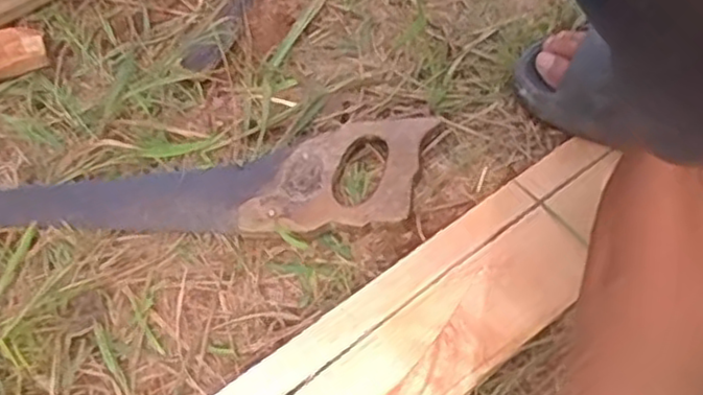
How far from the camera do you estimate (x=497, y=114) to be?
63.6 cm

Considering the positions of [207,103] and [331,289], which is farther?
[207,103]

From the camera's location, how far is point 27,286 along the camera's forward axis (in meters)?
0.57

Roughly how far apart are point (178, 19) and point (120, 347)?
34.2cm

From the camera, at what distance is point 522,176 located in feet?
1.97

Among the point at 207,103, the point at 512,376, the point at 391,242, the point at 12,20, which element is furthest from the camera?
the point at 12,20

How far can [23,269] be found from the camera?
1.882ft

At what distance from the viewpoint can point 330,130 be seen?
2.078 feet

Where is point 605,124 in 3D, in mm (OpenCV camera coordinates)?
(209, -60, 594)

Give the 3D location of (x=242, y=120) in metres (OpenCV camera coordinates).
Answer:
(-0.098, -0.070, 0.654)

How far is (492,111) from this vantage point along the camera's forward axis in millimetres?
637

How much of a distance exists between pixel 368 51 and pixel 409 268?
0.767 feet

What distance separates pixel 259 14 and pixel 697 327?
0.53 m

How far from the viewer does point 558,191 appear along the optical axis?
59.0cm

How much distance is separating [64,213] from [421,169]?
30.0 cm

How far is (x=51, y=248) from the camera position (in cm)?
58.3

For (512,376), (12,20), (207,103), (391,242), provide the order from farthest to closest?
(12,20)
(207,103)
(391,242)
(512,376)

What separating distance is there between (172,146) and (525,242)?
310 millimetres

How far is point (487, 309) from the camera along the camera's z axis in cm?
53.6

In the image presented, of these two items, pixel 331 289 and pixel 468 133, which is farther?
pixel 468 133

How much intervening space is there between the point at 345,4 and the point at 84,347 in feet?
1.31

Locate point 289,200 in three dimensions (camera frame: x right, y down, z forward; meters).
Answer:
(-0.050, 0.002, 0.591)

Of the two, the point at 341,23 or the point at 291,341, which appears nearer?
the point at 291,341
